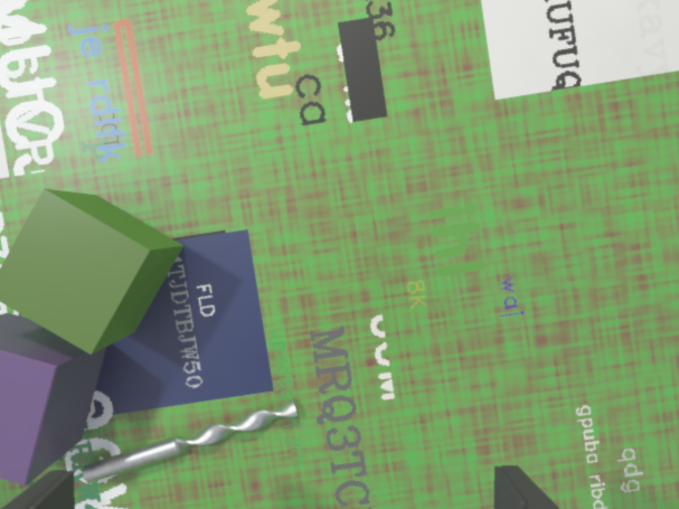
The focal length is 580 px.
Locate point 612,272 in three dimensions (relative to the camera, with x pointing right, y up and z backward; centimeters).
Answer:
(9.8, -0.6, -20.8)

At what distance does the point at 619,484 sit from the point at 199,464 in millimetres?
154

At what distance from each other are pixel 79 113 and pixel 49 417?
105mm

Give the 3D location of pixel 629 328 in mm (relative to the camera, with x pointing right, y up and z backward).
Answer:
(104, -27, -209)

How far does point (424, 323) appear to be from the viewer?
0.210m

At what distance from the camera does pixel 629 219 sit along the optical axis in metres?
0.207

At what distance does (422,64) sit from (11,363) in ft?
0.543

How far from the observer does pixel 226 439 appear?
0.696 feet

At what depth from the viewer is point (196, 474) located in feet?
0.699

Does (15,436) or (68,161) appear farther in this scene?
(68,161)

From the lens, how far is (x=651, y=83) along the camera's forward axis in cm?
20.5

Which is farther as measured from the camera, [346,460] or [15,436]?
[346,460]

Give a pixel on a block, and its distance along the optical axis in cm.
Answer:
(84,269), 17.3 cm

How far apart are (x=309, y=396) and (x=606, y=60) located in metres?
0.160

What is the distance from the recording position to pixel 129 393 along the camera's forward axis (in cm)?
21.2

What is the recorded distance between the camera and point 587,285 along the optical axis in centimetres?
20.8

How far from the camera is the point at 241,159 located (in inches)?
8.15
